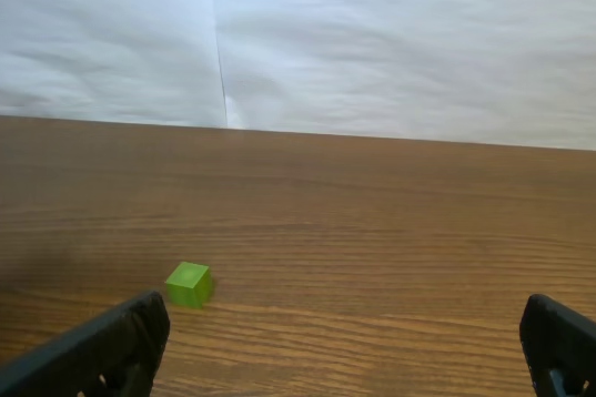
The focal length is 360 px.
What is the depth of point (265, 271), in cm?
34.9
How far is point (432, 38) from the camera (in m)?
0.538
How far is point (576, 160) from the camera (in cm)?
59.1
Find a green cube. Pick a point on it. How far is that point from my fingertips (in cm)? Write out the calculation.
Where the fingertips would meet: pixel (346, 308), depth ≈ 9.8 cm
Green cube: pixel (190, 284), depth ≈ 29.7 cm
Ahead = object depth - fingertip depth = 29.7 - 9.8 = 19.9 cm
Right of the fingertips ≈ -12.7 cm
Down from the fingertips ≈ 4.0 cm
Straight-line distance = sqrt(ahead^2 + right^2 + down^2) = sqrt(19.9^2 + (-12.7)^2 + 4.0^2) = 23.9 cm
